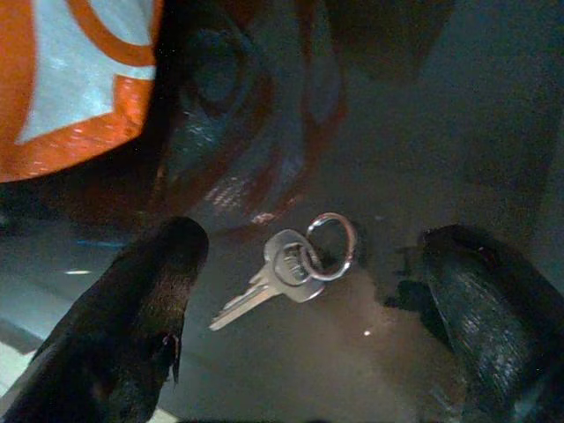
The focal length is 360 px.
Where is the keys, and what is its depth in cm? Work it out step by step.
Location: (287, 273)
Edges: (266, 242), (290, 297)
Span in pixels = sqrt((290 - 266)^2 + (297 - 242)^2) = 60 px
Real span ≈ 2.5 cm
Depth = focal length * real span / span in pixels = 360 * 2.5 / 60 = 15.0 cm
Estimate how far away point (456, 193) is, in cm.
12.0
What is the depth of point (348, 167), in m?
0.140
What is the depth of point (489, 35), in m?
0.117
